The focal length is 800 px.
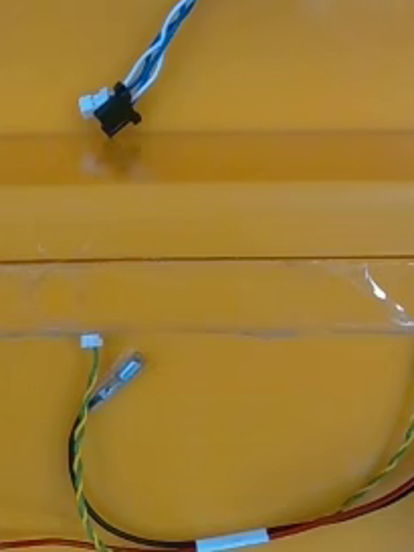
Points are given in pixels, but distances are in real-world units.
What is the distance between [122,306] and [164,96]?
76 millimetres

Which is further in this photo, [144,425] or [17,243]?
[144,425]

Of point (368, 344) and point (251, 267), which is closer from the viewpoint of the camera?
point (251, 267)

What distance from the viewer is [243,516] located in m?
0.250

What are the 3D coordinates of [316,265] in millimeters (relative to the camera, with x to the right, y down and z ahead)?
(22, -2, 167)

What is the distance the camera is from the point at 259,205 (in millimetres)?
163

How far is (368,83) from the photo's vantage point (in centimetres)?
22.3

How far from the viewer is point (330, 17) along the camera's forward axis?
0.218 meters

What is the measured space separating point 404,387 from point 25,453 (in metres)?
0.116

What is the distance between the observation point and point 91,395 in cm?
23.3

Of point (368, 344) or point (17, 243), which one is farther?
point (368, 344)

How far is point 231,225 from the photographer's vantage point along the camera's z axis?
16.3 cm

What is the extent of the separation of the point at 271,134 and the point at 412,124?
0.124 ft

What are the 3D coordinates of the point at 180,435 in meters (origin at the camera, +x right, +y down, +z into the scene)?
(-0.008, 0.049, 0.241)

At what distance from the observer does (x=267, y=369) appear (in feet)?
0.783

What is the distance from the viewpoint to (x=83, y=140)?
0.710ft

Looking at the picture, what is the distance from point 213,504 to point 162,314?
105mm

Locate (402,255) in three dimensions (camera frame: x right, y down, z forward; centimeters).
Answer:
(3.9, -0.3, 16.8)

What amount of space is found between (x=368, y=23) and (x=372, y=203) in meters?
0.074

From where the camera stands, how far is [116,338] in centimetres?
23.1

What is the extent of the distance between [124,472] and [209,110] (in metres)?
0.109
